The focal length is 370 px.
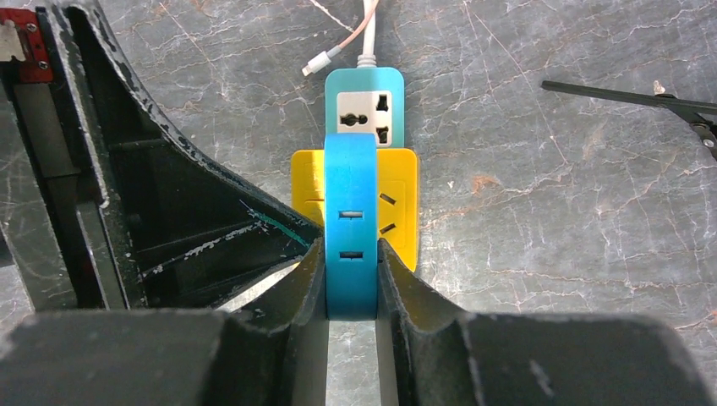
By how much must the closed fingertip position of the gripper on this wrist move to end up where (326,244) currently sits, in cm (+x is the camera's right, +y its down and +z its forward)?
(-0.8, -0.4, -3.6)

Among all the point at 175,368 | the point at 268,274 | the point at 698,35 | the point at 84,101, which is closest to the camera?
the point at 175,368

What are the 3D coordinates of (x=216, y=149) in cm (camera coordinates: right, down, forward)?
(-10.3, -4.0, 26.8)

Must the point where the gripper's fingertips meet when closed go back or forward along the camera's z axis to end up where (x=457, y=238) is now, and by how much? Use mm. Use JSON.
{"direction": "forward", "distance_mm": 107}

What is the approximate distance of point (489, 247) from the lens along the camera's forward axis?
25.4cm

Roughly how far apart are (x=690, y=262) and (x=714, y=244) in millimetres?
18

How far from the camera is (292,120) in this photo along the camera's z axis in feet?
0.853

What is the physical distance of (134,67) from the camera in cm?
26.8

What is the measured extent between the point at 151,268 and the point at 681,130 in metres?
0.309

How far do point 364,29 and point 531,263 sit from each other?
196 millimetres

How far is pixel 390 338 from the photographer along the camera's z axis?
76 mm

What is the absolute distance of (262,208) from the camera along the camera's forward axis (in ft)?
0.471

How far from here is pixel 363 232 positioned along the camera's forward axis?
11.4 cm

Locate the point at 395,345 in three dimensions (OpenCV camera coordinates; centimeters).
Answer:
(0.7, 2.6, 6.7)

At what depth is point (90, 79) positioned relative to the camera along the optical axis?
0.311 feet

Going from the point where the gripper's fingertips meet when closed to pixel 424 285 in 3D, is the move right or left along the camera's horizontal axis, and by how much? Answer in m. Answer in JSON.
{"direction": "right", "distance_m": 0.019}

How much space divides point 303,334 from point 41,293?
88 millimetres

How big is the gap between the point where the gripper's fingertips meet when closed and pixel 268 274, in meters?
0.038

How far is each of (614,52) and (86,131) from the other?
28.6 cm

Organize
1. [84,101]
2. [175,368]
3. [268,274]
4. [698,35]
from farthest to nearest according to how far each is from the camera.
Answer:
[698,35]
[268,274]
[84,101]
[175,368]

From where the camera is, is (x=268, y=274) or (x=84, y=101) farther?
(x=268, y=274)

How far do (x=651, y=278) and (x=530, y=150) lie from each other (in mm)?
119

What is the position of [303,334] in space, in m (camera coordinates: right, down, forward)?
(-0.010, 0.024, 0.068)

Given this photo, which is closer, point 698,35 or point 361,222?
point 361,222

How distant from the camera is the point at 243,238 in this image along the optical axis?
143 millimetres

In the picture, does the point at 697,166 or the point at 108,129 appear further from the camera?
the point at 697,166

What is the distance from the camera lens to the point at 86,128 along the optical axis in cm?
9.4
